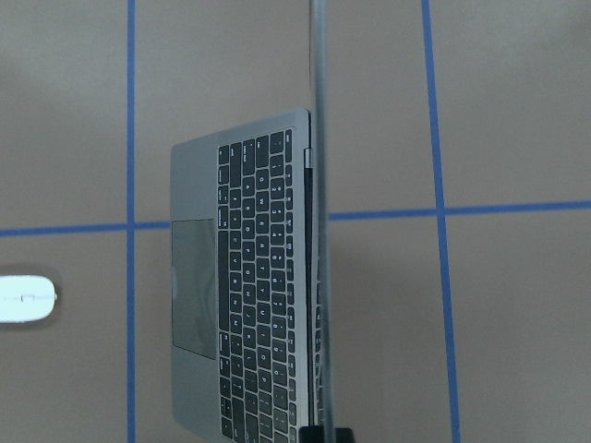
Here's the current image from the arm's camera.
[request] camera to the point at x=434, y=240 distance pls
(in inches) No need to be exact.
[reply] 21 inches
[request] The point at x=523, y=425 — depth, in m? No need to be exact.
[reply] 0.50 metres
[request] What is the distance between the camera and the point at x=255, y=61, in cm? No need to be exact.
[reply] 57 centimetres
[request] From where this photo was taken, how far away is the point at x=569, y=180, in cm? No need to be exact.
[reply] 52 centimetres
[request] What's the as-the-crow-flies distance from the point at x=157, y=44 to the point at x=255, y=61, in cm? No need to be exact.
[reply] 14 centimetres
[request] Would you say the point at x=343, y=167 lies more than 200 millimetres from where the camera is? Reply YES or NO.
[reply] YES
